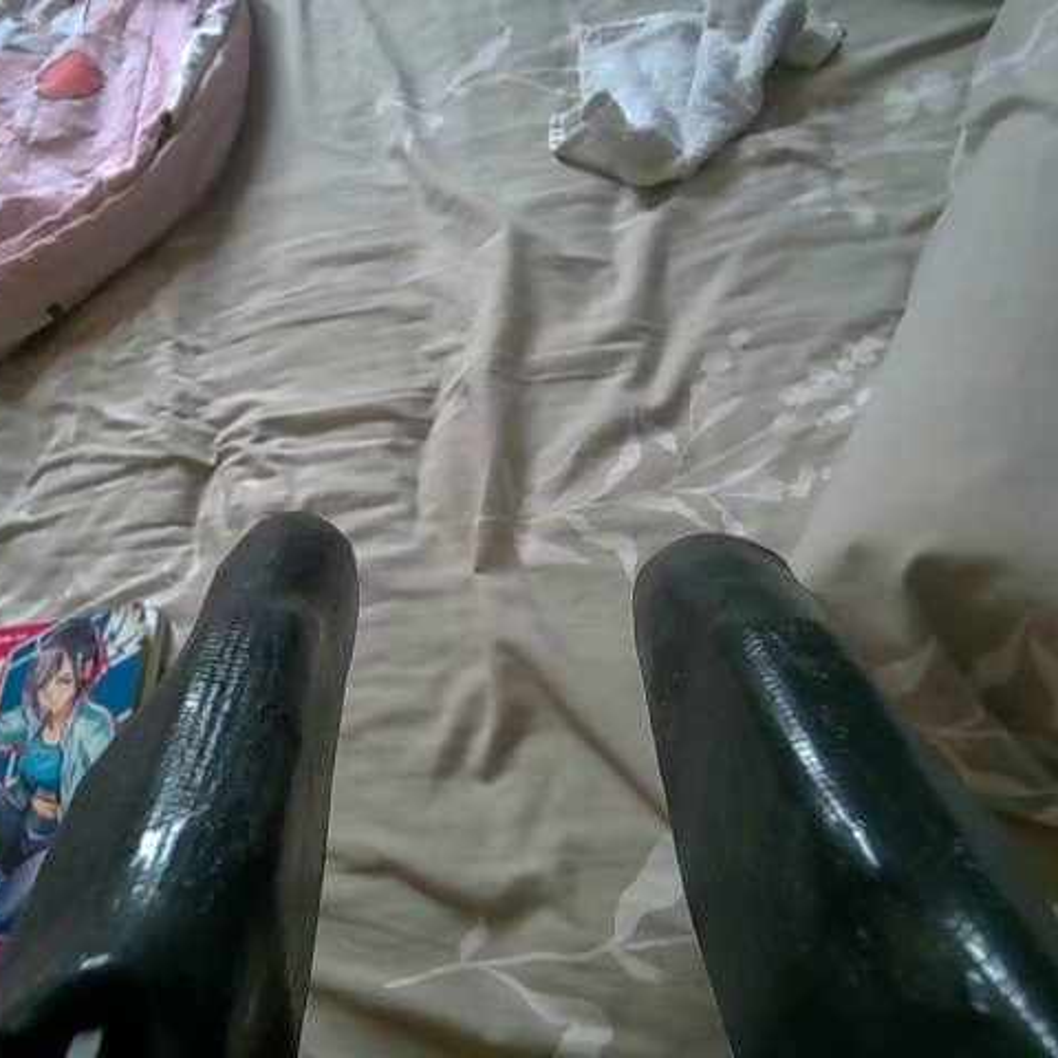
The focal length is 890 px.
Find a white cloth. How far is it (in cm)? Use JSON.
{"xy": [668, 78], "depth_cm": 59.9}
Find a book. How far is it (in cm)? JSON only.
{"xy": [31, 699], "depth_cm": 50.0}
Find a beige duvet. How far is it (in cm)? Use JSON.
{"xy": [525, 369], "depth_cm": 52.9}
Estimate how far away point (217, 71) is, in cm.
68.4
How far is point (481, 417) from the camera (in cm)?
51.6
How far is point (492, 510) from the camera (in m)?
0.488
